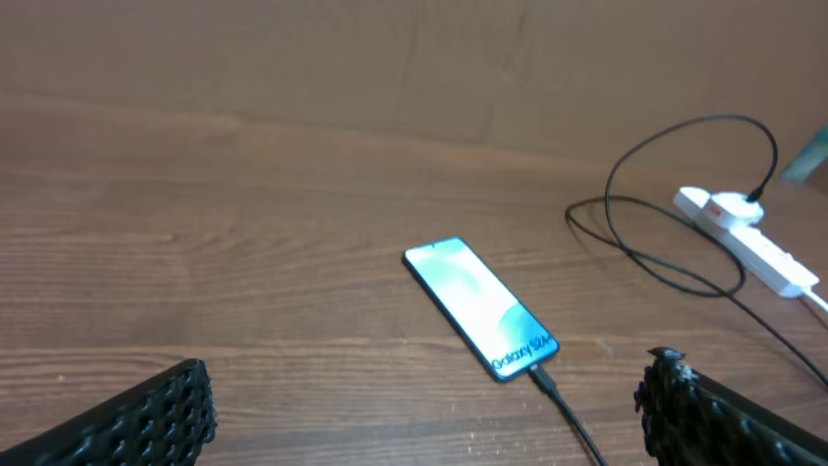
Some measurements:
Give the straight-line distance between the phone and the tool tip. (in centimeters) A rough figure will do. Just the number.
30

